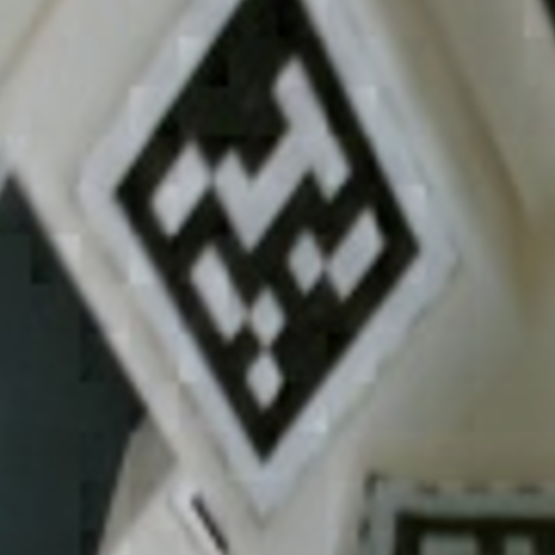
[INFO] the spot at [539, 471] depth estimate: 9.3 cm
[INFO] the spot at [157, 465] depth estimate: 18.7 cm
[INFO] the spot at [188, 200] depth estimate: 9.2 cm
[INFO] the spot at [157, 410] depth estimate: 9.7 cm
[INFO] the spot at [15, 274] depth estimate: 20.6 cm
